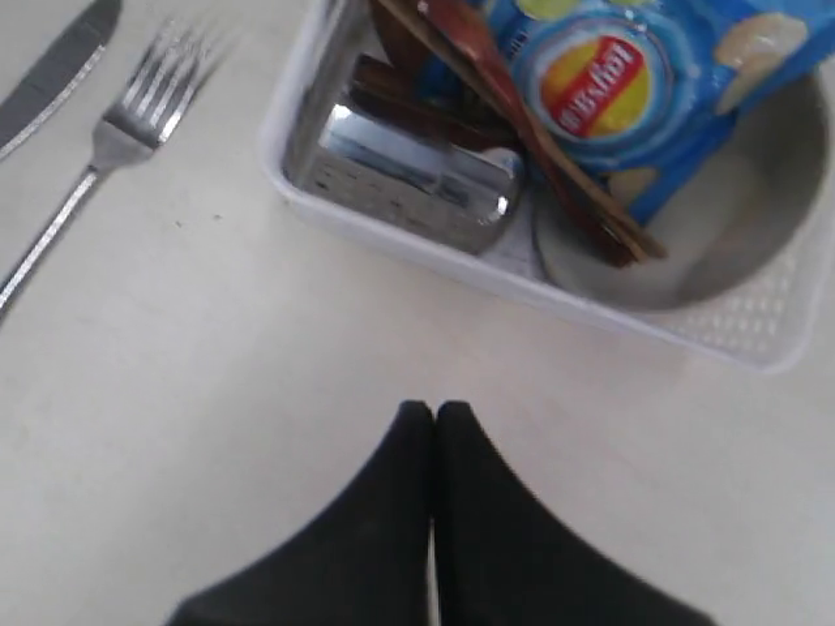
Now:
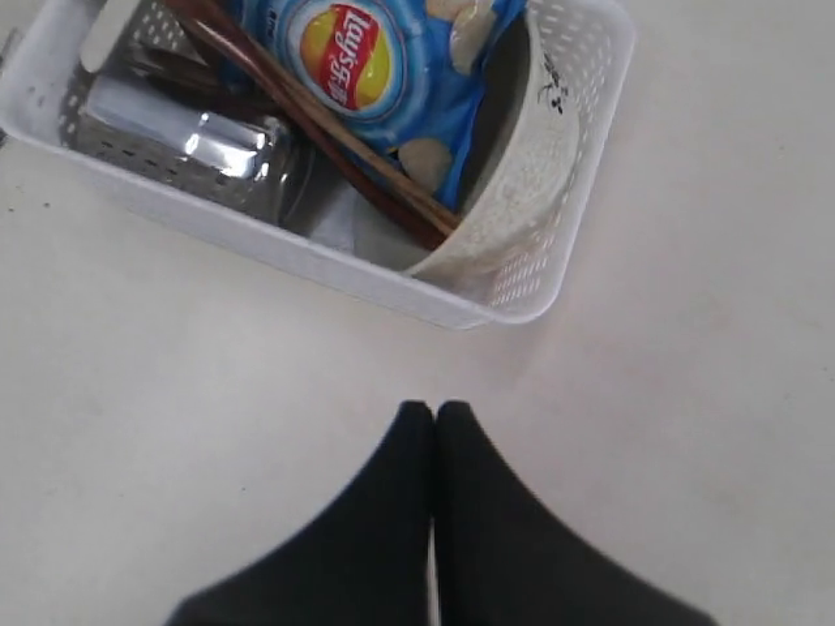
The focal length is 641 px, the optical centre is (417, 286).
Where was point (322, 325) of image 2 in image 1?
[504, 339]
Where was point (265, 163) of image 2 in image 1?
[502, 201]
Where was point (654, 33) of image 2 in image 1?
hidden
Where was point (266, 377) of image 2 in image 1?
[455, 393]
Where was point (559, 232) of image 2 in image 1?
[801, 284]
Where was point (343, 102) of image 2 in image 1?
[571, 129]
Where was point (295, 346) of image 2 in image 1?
[480, 361]
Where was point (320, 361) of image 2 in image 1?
[503, 375]
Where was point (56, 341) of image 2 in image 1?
[250, 365]
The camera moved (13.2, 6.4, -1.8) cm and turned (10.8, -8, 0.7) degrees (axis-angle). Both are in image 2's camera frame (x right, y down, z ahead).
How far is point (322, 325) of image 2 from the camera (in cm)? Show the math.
Same point in image 1: (504, 339)
Lens distortion: small
Without the rotation = (504, 339) rotated by (-10.8, 8, -0.7) degrees = (604, 466)
Parallax in x = 604 - 322 = 282 px
Pixels from centre = 604 - 417 = 187 px
Depth = (focal length * move right - pixels from centre * move ahead) / parallax = (641 * 13.2 - 187 * (-1.8)) / 282 = (8461.2 - (-336.6)) / 282 = 8797.8 / 282 = 31.2 cm
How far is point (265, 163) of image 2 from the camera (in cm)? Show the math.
Same point in image 1: (502, 201)
Lens distortion: small
Without the rotation = (502, 201) rotated by (-10.8, 8, -0.7) degrees = (594, 320)
Parallax in x = 594 - 265 = 329 px
Pixels from centre = 594 - 417 = 177 px
Depth = (focal length * move right - pixels from centre * move ahead) / parallax = (641 * 13.2 - 177 * (-1.8)) / 329 = (8461.2 - (-318.6)) / 329 = 8779.8 / 329 = 26.7 cm
